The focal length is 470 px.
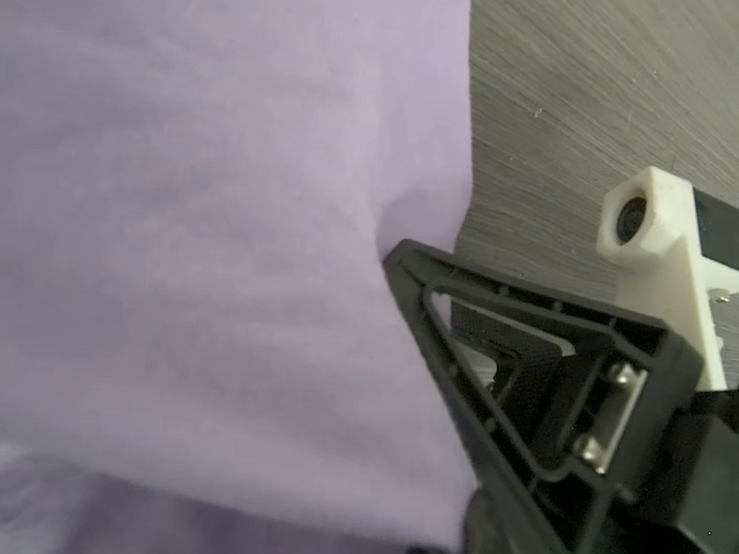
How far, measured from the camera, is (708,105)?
0.304 metres

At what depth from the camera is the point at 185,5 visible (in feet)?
0.389

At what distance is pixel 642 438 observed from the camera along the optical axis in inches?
4.40

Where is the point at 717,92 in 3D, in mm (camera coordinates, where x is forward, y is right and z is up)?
(307, 263, 131)

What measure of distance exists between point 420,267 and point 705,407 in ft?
0.281

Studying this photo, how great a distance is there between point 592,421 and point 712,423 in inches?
1.13

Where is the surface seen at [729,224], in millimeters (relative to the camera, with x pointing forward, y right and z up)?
(152, 134, 18)

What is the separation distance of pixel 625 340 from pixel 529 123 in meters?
0.130

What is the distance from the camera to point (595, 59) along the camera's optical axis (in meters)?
0.235

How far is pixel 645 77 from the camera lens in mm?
261

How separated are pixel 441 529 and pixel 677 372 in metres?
0.083

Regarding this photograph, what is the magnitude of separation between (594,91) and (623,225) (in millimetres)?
106

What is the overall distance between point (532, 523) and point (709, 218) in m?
0.121

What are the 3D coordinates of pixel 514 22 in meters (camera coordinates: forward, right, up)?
(0.204, 0.068, 0.111)

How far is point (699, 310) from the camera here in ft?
0.438

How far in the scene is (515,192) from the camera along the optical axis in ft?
0.722

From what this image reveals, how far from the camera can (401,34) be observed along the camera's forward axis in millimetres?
154

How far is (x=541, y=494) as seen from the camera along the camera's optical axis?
11.3cm
